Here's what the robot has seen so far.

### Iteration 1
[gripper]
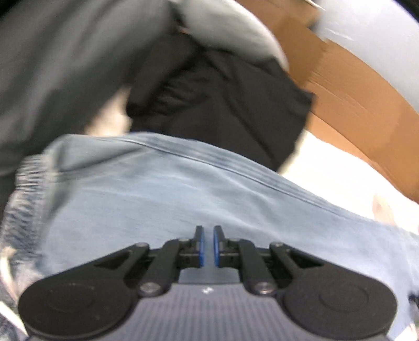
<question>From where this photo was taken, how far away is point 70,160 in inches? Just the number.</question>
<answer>6.6</answer>
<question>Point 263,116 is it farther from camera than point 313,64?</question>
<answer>No</answer>
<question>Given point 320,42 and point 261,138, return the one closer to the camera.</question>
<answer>point 261,138</answer>

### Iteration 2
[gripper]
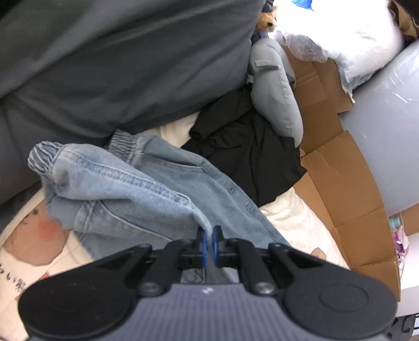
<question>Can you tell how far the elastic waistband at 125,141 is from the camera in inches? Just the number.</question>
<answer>11.7</answer>
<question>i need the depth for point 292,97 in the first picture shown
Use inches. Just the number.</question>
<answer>9.4</answer>
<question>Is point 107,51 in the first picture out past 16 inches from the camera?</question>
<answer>No</answer>
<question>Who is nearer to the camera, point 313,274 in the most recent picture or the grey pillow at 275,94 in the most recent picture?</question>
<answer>point 313,274 in the most recent picture</answer>
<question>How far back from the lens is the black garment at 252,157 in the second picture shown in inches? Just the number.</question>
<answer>14.6</answer>
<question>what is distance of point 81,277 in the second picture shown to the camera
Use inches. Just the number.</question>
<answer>2.2</answer>
